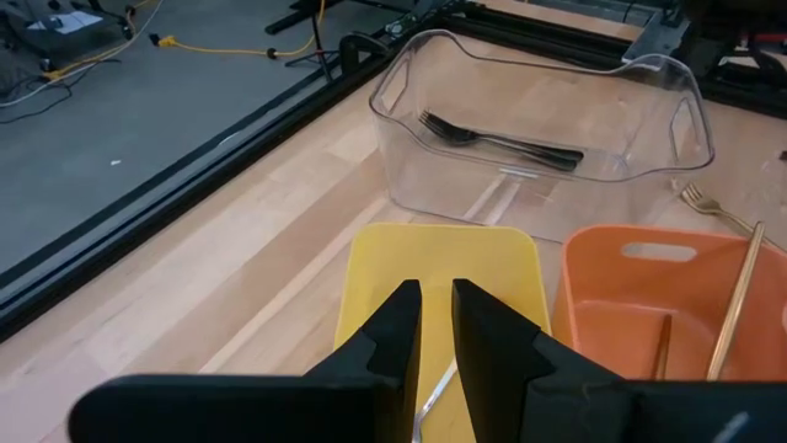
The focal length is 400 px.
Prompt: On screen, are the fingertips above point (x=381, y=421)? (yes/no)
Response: Yes.

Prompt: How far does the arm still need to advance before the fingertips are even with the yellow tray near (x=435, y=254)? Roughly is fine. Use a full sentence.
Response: To be level with the yellow tray near (x=435, y=254), the gripper must still advance 18 centimeters.

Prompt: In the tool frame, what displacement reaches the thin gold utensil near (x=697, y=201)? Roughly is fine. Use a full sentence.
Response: It's 28 centimeters to the right, 5 centimeters down and 27 centimeters forward.

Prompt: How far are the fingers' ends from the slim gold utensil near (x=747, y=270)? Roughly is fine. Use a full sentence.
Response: The slim gold utensil near (x=747, y=270) lies roughly 24 centimeters from the fingertips.

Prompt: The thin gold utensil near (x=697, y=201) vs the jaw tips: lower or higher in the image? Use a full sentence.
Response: In the image, the thin gold utensil near (x=697, y=201) appears higher than the jaw tips.

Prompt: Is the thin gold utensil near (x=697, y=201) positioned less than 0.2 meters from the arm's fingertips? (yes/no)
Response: No

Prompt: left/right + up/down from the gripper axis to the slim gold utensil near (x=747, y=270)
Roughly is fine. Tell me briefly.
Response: You'd move 20 centimeters to the right and 5 centimeters down.

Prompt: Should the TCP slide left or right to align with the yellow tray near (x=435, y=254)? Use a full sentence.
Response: In this image, the yellow tray near (x=435, y=254) sits on the gripper's right.

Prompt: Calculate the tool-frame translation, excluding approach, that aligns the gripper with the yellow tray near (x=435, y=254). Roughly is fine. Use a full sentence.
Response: It's 2 centimeters to the right and 7 centimeters down in the gripper's frame.

